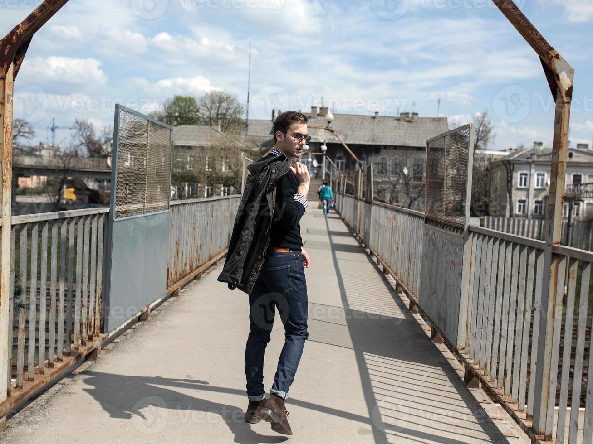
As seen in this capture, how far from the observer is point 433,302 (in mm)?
6274

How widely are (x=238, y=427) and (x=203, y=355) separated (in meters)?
1.70

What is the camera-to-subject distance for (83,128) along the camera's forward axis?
77409 millimetres

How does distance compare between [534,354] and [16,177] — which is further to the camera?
[16,177]

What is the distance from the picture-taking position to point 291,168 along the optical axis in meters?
3.81

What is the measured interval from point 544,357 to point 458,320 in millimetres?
1773

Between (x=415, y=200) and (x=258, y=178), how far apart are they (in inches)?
1831

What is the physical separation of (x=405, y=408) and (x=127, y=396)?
6.59ft

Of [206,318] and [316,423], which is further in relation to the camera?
[206,318]

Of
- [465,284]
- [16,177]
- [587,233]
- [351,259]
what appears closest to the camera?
[465,284]

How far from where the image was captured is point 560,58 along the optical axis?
3.57m

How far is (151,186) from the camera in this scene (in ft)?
21.0

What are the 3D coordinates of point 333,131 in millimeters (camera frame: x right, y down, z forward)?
(1610, -3981, 26269)

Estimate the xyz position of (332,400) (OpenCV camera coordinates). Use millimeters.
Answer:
(264, 1319, 4424)

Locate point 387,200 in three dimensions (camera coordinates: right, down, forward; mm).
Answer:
(6093, -1416, 40265)

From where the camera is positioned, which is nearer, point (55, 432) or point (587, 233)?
point (55, 432)

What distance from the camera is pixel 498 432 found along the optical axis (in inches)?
155

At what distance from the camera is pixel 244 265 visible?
370 centimetres

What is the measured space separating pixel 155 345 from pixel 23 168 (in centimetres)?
6287

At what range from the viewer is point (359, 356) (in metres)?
5.73

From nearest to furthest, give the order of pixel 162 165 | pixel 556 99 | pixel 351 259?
pixel 556 99 < pixel 162 165 < pixel 351 259

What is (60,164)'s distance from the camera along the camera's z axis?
66273mm

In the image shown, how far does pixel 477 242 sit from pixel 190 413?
2.69 metres
